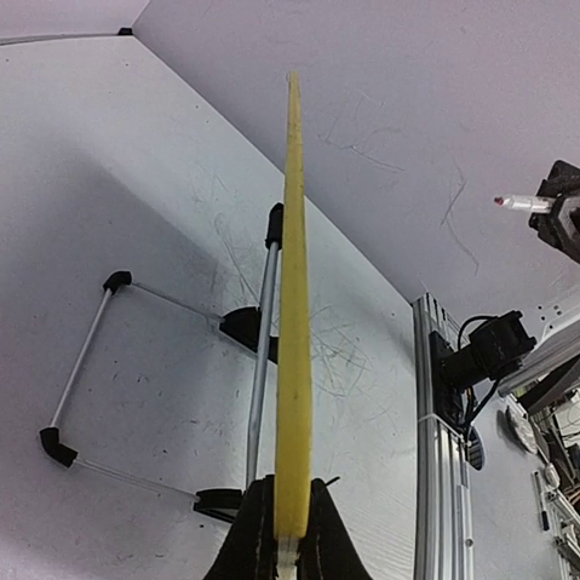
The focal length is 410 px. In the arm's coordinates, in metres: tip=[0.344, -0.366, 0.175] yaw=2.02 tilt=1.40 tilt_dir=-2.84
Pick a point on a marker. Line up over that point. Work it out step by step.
Marker: at (534, 205)
Going straight down, the gripper lands at: (89, 558)
Error right in the image ≈ 0.108 m
Error up in the image ≈ 0.158 m
Image right, in the arm's axes = (cos(yaw), sin(yaw)) = (cos(2.02), sin(2.02)) = (-0.434, 0.901)
Image up, in the arm's axes = (-sin(yaw), cos(yaw)) = (-0.901, -0.434)
Move = error right · image right + error up · image up = 0.108 · (-0.434, 0.901) + 0.158 · (-0.901, -0.434) = (-0.189, 0.029) m
New position = tip + move = (0.344, -0.366) + (-0.189, 0.029) = (0.155, -0.337) m
Length of the move = √((-0.189)² + 0.029²) = 0.191 m
Lined up before the move (within 0.02 m)? 0.191 ≥ 0.02, so no
